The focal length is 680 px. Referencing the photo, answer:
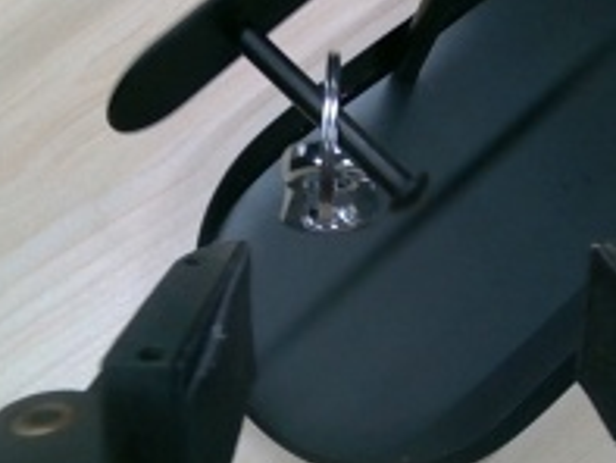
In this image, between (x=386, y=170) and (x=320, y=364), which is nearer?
(x=386, y=170)

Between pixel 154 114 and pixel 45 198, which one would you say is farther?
pixel 45 198

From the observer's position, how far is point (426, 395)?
276 mm

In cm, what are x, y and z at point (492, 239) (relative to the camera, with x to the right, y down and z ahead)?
(8.1, 0.4, 29.0)

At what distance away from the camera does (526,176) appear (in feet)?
0.973

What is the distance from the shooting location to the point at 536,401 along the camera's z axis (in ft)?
0.900

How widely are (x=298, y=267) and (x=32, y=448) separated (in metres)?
0.221

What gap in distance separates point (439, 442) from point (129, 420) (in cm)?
22.4

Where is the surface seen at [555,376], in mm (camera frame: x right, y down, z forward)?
(104, 61, 277)

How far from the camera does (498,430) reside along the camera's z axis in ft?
0.891

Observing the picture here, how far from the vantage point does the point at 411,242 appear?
289 mm

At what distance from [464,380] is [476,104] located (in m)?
0.122

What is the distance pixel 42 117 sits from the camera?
0.977 feet

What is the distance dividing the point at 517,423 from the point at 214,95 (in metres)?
0.190

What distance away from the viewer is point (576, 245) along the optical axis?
290 millimetres

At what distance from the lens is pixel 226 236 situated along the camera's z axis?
28.7cm

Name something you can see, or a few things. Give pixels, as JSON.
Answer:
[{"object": "ring", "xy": [326, 179]}]

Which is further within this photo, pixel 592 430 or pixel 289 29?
pixel 289 29
